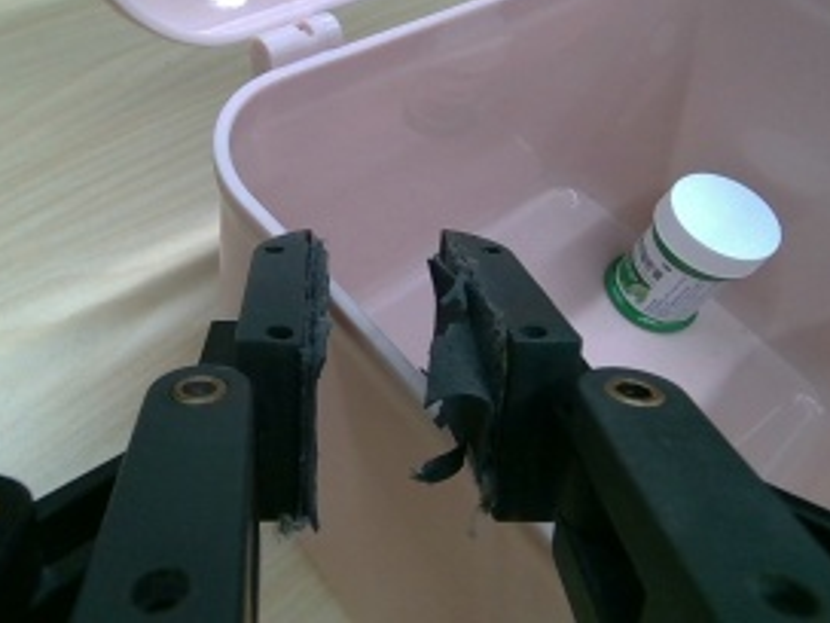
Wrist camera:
depth to the white cap = 0.237 metres
width across the white cap = 0.039 metres
